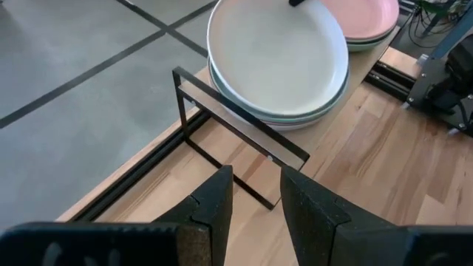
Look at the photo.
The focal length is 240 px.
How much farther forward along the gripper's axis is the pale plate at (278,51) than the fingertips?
27.0cm
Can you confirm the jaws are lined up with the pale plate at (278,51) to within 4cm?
No
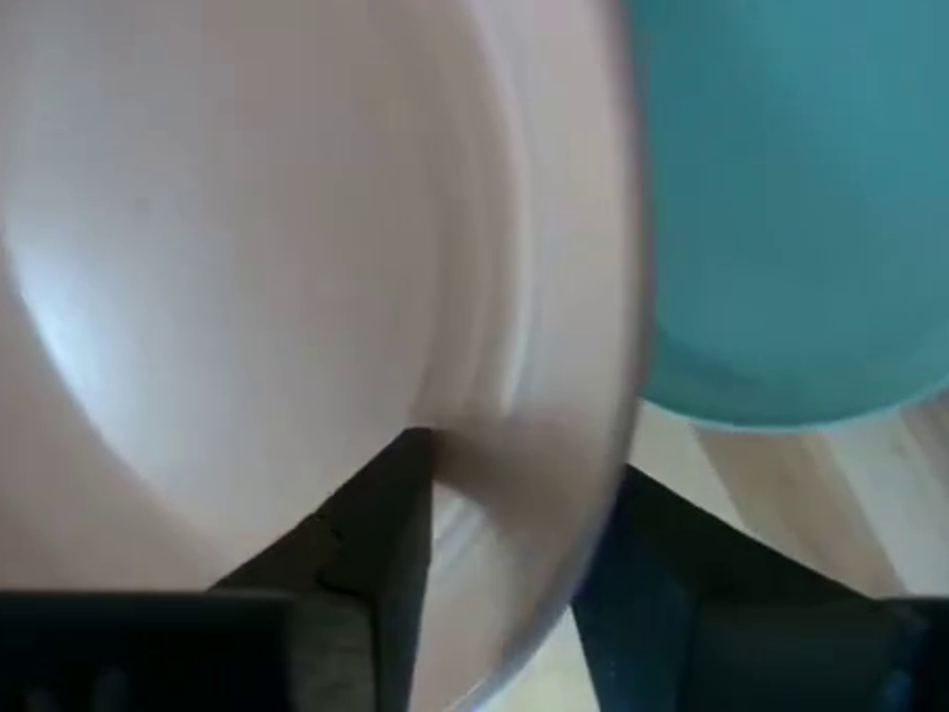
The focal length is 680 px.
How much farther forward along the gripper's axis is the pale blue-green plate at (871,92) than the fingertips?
12.6cm
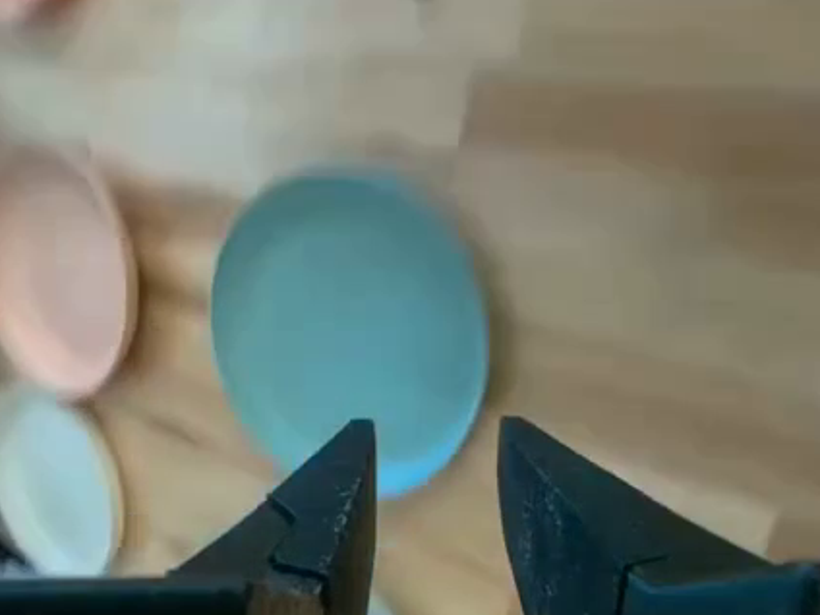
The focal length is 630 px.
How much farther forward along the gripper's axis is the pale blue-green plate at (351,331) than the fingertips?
25.0cm
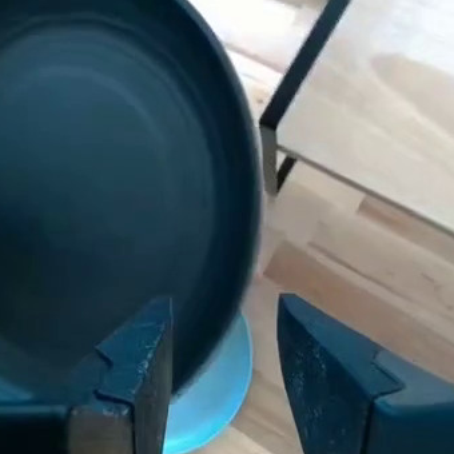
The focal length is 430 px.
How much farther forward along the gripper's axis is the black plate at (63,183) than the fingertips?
11.8cm
